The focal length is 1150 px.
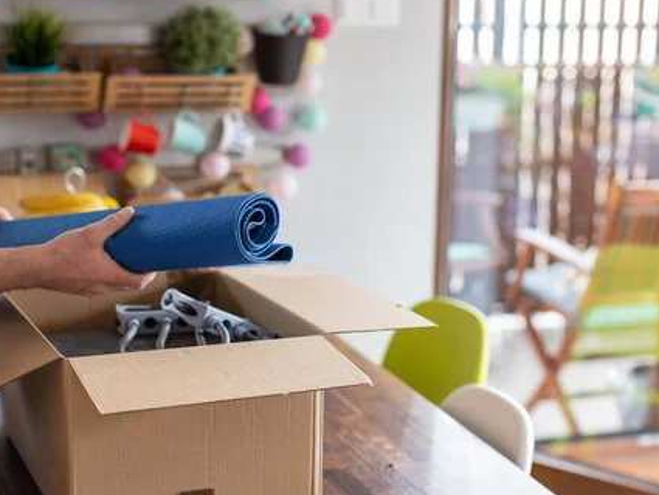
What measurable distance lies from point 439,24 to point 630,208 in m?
0.78

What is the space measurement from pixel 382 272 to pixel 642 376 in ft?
2.69

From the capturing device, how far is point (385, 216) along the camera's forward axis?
11.5 ft

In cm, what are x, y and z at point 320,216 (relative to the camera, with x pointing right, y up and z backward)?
(-3, 9, -343)

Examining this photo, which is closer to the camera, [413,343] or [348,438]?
[348,438]

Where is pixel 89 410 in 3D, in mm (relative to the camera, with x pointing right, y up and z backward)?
(-286, -194, -1355)

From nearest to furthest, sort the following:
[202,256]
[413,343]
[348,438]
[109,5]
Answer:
[202,256] < [348,438] < [413,343] < [109,5]

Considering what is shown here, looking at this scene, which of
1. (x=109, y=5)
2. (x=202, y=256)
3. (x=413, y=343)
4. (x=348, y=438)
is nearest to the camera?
(x=202, y=256)

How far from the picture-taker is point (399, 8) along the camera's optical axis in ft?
11.0

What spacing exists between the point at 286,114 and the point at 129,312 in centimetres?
170

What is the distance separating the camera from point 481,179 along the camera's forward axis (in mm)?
3467

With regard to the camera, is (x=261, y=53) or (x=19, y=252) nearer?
(x=19, y=252)

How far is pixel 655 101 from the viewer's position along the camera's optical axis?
3096 mm

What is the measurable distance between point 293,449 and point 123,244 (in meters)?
0.35

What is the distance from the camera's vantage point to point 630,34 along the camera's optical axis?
3.20 m

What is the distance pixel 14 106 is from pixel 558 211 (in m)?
1.58

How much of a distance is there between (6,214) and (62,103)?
1.20 meters

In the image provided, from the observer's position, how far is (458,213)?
353cm

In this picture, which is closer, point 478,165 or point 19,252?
point 19,252

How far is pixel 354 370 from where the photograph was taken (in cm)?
139

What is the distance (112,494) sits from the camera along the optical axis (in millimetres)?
1393

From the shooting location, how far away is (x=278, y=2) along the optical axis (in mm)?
3231

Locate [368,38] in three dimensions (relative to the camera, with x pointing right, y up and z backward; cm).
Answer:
(11, 61, -336)
